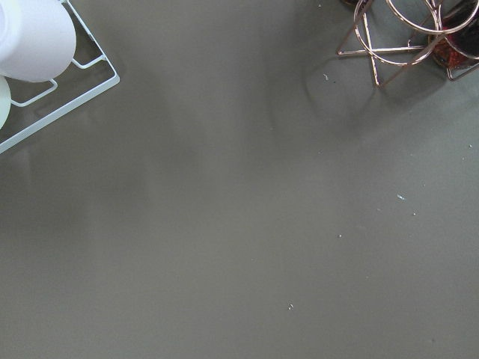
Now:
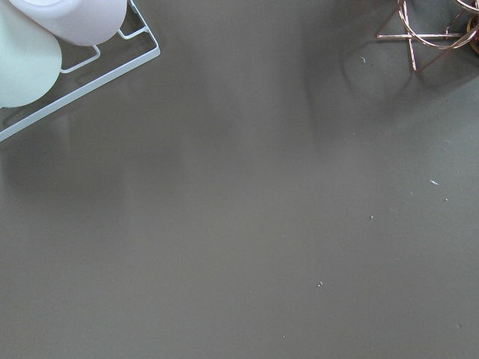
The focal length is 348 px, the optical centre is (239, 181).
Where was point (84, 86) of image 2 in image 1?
[43, 118]
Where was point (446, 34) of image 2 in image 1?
[408, 47]
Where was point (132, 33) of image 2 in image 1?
[90, 62]
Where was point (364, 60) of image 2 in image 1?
[326, 78]
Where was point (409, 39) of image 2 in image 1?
[370, 54]
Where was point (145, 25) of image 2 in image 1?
[102, 53]
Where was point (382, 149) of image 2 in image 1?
[348, 167]
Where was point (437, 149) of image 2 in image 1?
[403, 164]
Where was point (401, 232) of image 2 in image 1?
[370, 250]
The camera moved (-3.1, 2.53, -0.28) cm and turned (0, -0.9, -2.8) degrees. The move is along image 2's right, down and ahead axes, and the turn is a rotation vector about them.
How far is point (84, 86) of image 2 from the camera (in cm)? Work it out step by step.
In image 1: (43, 118)
Lens distortion: small
Without the rotation = (43, 118) rotated by (0, 0.9, 2.8) degrees = (53, 109)
Disparity in x = 53 - 84 = -31 px
Pixels from centre = 53 - 239 = -186 px
Depth = (focal length * move right - pixels from centre * move ahead) / disparity = (348 * (-3.1) - (-186) * (-0.28)) / (-31) = (-1078.8 - 52.08) / (-31) = -1130.88 / (-31) = 36.5 cm
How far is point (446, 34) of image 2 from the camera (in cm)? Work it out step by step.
In image 1: (408, 47)
Lens distortion: small
Without the rotation = (408, 47) rotated by (0, 0.9, 2.8) degrees = (421, 55)
Disparity in x = 421 - 446 = -25 px
Pixels from centre = 421 - 239 = 182 px
Depth = (focal length * move right - pixels from centre * move ahead) / disparity = (348 * (-3.1) - 182 * (-0.28)) / (-25) = (-1078.8 - (-50.96)) / (-25) = -1027.84 / (-25) = 41.1 cm
